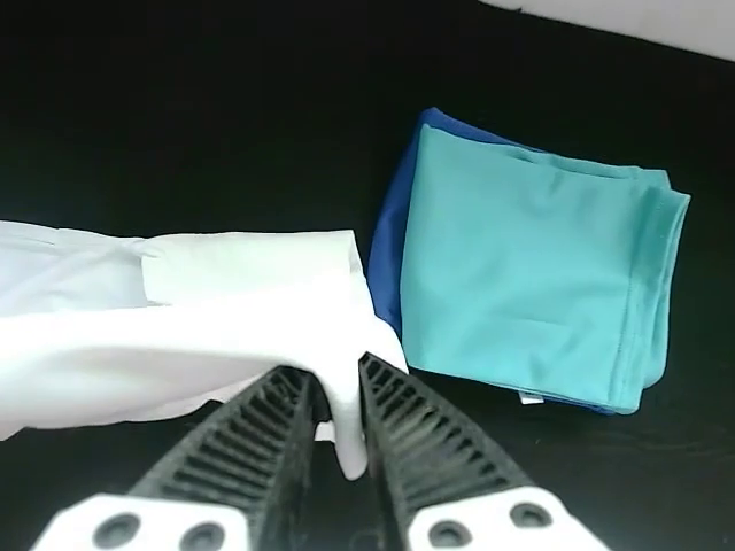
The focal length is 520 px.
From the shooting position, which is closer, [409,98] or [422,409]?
[422,409]

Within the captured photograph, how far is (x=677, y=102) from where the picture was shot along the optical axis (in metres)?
0.393

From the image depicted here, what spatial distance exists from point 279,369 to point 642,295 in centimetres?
25.8

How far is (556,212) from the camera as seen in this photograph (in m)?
0.314

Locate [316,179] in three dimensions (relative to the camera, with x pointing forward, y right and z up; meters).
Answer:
(0.336, -0.042, 0.063)

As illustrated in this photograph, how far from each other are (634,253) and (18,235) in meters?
0.355

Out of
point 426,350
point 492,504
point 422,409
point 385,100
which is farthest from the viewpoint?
point 385,100

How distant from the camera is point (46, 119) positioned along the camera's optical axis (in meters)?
0.317

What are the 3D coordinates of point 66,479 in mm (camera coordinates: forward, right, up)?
(280, -170, -110)

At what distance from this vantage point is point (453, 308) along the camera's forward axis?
284 millimetres

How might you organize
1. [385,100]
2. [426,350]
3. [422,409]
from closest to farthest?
[422,409] → [426,350] → [385,100]

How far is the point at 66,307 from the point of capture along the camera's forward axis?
0.928 feet

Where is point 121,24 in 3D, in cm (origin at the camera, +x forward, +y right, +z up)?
(33.8, -16.9, 16.4)

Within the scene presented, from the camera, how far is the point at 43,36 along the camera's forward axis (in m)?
0.328

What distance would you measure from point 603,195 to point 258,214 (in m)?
0.213

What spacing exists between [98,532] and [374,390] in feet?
0.190

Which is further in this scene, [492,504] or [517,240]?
[517,240]

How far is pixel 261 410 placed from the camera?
4.20 inches

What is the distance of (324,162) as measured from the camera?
13.37 inches

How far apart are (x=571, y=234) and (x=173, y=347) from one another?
0.251 metres

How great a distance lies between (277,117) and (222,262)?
0.358 feet

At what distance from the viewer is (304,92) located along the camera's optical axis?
0.348 meters
